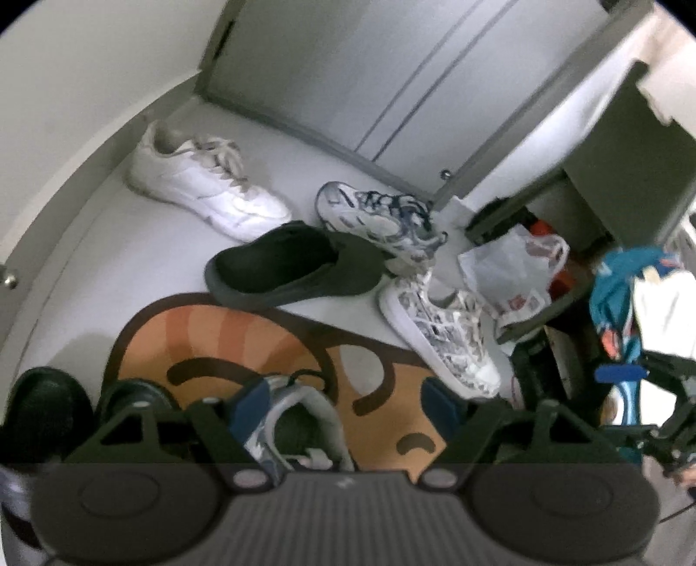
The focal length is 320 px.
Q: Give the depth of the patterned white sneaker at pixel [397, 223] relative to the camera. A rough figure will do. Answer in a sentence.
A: The patterned white sneaker at pixel [397, 223] appears at a camera distance of 53cm.
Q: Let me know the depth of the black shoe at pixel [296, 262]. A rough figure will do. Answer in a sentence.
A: The camera is separated from the black shoe at pixel [296, 262] by 43cm.
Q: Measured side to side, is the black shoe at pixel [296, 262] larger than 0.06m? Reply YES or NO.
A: YES
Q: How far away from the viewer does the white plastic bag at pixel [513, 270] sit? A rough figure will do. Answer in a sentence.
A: From the viewpoint of this photo, the white plastic bag at pixel [513, 270] is 66cm away.
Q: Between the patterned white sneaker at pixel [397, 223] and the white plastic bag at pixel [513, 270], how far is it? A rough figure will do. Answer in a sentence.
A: The patterned white sneaker at pixel [397, 223] lies at a distance from the white plastic bag at pixel [513, 270] of about 33cm.
